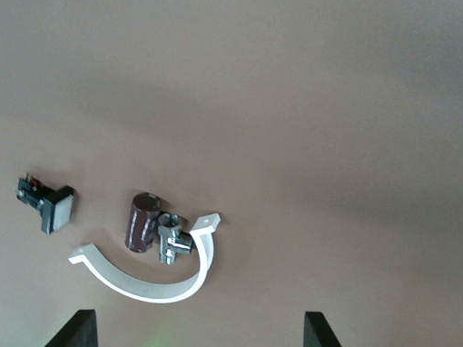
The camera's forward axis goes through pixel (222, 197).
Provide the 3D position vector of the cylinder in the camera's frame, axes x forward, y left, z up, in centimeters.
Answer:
(34.8, 7.6, -0.9)
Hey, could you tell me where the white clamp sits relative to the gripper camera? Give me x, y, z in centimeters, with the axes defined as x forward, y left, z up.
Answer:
(42.9, 12.1, -10.6)
